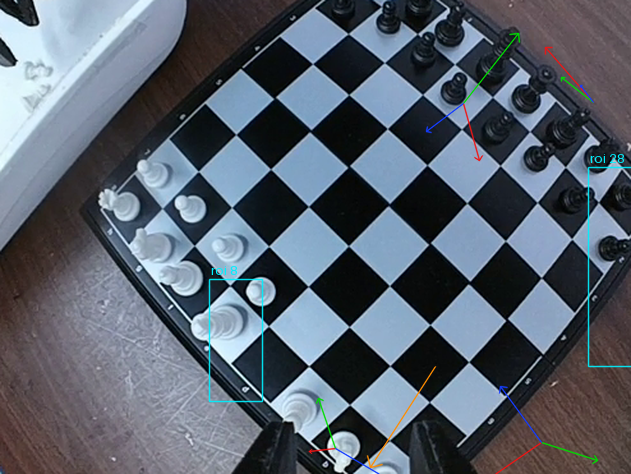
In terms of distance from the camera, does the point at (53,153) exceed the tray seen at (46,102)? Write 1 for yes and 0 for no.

1

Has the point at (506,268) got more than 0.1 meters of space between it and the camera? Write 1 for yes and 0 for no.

1

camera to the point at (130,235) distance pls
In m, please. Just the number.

0.252

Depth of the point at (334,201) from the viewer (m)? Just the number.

0.243

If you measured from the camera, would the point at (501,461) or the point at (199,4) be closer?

point at (501,461)

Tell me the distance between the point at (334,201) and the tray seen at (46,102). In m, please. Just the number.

0.172

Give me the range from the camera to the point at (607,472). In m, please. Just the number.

0.222

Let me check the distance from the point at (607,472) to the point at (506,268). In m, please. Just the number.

0.173

